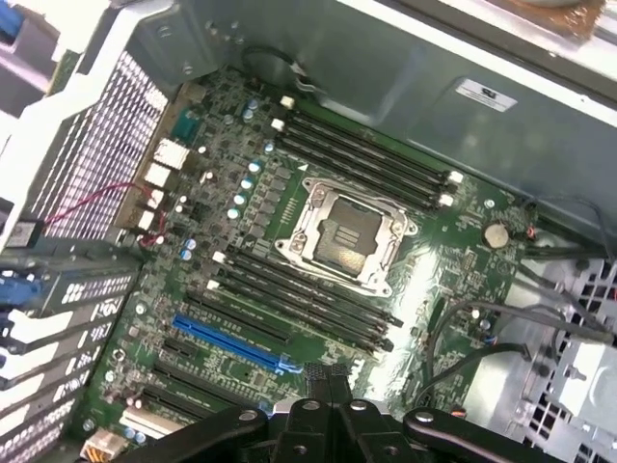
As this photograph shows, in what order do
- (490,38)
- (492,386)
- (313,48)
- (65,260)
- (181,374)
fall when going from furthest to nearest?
1. (492,386)
2. (181,374)
3. (313,48)
4. (65,260)
5. (490,38)

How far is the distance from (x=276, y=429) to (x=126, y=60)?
208 mm

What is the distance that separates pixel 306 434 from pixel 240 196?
0.24 metres

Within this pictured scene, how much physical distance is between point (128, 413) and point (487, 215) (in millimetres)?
331

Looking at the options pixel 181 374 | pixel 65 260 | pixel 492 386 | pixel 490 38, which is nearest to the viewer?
pixel 490 38

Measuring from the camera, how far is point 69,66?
257 millimetres

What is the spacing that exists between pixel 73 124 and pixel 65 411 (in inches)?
8.68

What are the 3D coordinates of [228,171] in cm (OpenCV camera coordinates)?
(-6.6, -5.4, 31.6)

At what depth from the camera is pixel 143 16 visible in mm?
183

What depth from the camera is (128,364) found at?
30.7 cm

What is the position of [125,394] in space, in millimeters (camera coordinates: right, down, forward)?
(-147, 128, 305)

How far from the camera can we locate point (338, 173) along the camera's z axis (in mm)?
317

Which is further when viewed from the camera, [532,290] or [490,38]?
[532,290]

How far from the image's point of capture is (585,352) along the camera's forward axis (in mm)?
235

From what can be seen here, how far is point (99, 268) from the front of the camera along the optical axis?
24.7 cm

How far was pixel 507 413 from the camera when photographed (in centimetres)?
32.8

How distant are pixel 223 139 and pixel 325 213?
0.11m

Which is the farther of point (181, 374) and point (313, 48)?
point (181, 374)

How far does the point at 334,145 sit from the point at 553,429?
287 millimetres

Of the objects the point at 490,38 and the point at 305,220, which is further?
the point at 305,220

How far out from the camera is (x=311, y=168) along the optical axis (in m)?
0.32

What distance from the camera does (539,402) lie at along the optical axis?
320mm

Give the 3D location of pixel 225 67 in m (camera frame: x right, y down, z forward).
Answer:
(-0.070, -0.144, 0.321)
